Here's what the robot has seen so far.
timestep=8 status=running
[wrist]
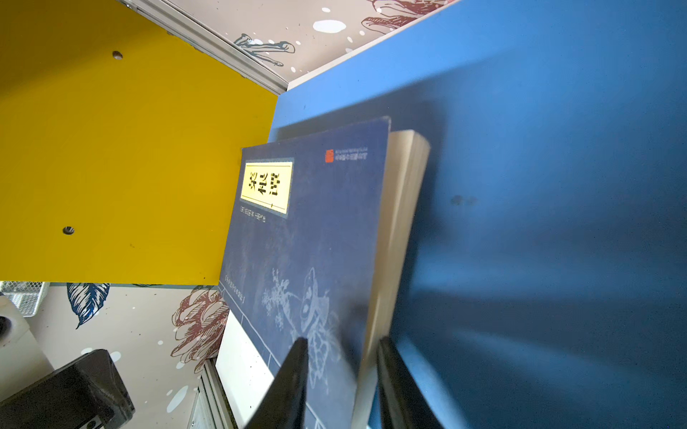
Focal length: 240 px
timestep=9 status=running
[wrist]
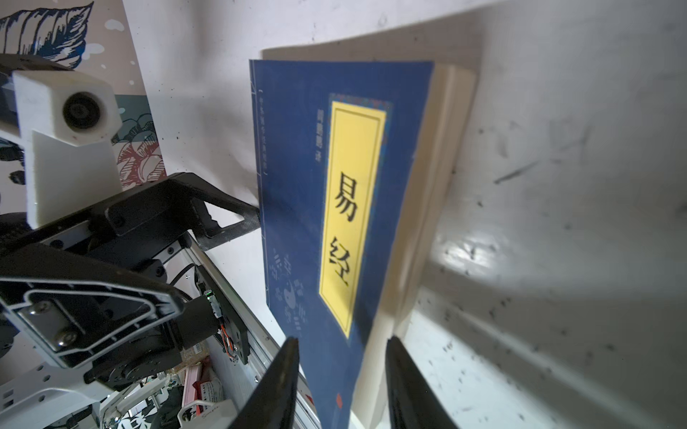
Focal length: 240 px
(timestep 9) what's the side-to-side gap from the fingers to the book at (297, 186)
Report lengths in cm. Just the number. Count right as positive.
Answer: -2.2
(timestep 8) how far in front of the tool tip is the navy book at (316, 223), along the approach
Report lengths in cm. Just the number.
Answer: 4.3
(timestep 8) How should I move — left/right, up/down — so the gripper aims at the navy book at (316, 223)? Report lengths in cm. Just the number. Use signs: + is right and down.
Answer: (-1.1, -2.9)
